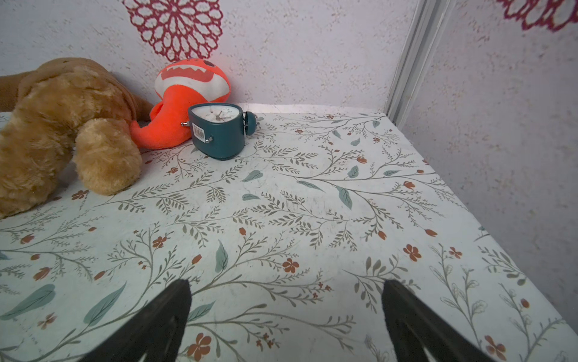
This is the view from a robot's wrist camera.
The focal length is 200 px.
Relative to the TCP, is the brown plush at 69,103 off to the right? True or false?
false
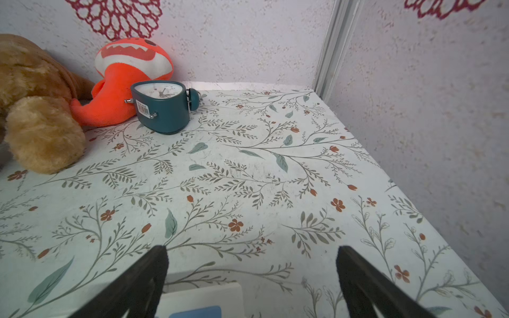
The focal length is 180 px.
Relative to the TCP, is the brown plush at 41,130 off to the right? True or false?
false
